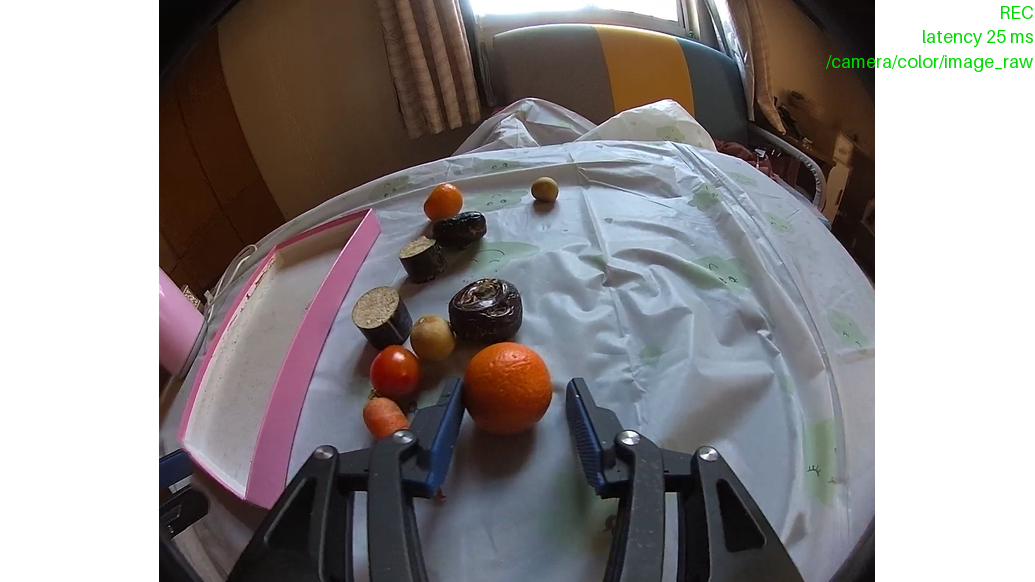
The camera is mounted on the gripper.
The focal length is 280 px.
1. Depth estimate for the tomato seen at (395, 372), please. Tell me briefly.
Roughly 126mm.
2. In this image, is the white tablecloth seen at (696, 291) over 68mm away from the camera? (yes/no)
yes
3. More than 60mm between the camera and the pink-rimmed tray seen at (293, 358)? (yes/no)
yes
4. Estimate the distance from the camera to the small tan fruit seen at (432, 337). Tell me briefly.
Roughly 139mm from the viewpoint.
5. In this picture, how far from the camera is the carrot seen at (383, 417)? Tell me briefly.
About 112mm.
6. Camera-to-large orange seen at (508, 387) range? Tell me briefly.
Close to 100mm.
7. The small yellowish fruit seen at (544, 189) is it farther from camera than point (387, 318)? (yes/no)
yes
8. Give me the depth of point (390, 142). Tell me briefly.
991mm, roughly.
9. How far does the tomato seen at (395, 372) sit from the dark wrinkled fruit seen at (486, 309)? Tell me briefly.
About 57mm, straight-line.
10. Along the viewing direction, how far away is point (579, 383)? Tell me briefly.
Depth: 110mm.
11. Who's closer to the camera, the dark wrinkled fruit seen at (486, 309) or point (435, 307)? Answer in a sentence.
The dark wrinkled fruit seen at (486, 309) is in front.
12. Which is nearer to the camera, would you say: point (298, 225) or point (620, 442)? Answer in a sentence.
Point (620, 442) sits closer.
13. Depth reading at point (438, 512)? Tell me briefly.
Depth: 94mm.
